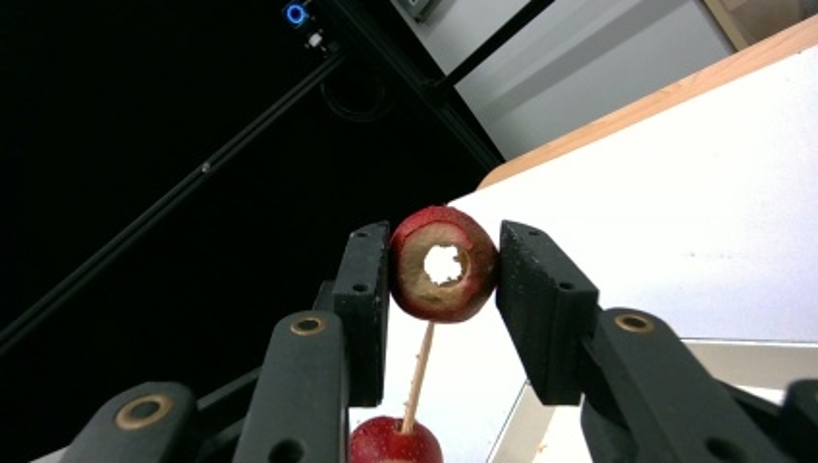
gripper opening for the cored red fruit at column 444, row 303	0.02 metres.
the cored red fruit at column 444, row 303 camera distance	0.08 metres.
